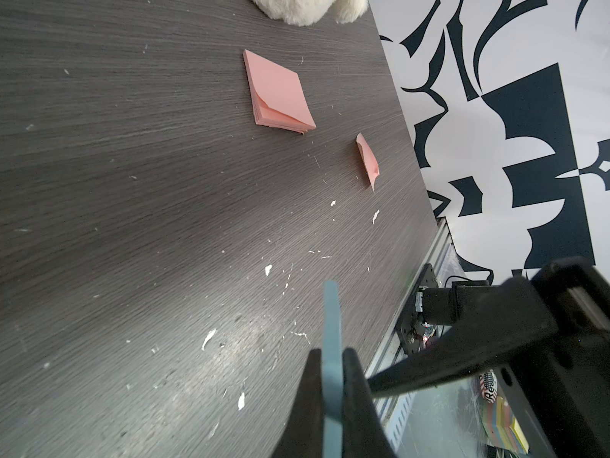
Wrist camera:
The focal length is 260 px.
Report the depth value at the spot at (124, 238). In centimetres, please.
About 18.4 cm.
Any idea how far the spot at (216, 329) is from the spot at (434, 160), in centimetres?
Roughly 65.0 cm.
i need the depth for the spot at (587, 342)
In centimetres, please.
Somewhere near 8.0 cm.
distance camera the spot at (434, 160)
In centimetres, please.
I'd estimate 64.9 cm.
Tell me which of the spot at (119, 252) and the spot at (271, 425) is more distant from the lens.
The spot at (271, 425), by depth.
